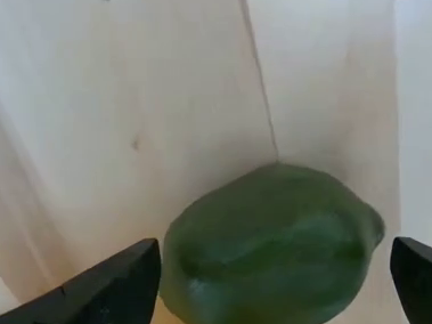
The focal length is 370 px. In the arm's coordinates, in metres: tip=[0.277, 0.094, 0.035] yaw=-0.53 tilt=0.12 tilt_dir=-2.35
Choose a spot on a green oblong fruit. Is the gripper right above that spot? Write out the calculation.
Green oblong fruit: pixel (265, 253)
Where the gripper would land: (277, 255)
Offset right in the picture: about -0.004 m
Offset up in the picture: about 0.000 m
Picture right, in the arm's axes = (cos(yaw), sin(yaw)) = (cos(-0.53), sin(-0.53)) = (0.863, -0.506)
Picture up, in the arm's axes = (-sin(yaw), cos(yaw)) = (0.506, 0.863)
Move = offset right * picture right + offset up * picture up = -0.004 * (0.863, -0.506) + 0.000 * (0.506, 0.863) = (-0.003, 0.002) m
New position = tip + move = (0.277, 0.094) + (-0.003, 0.002) = (0.274, 0.096) m
Length of the move = sqrt((-0.003)^2 + 0.002^2) = 0.004 m
Lined up (within 0.02 m)? 0.004 < 0.02, so yes
